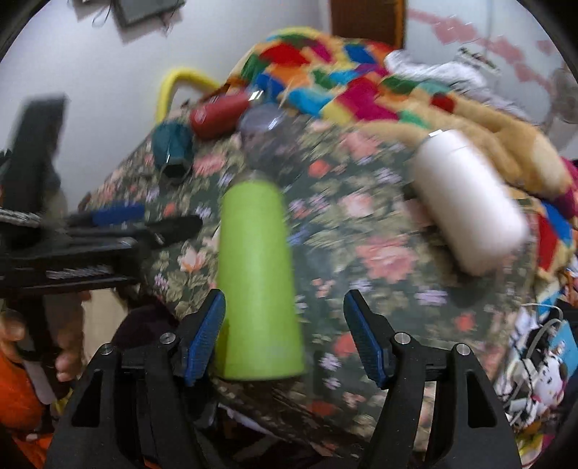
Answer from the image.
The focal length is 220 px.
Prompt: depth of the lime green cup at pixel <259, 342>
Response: roughly 0.13 metres

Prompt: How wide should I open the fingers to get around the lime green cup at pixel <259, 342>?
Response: roughly 0.06 metres

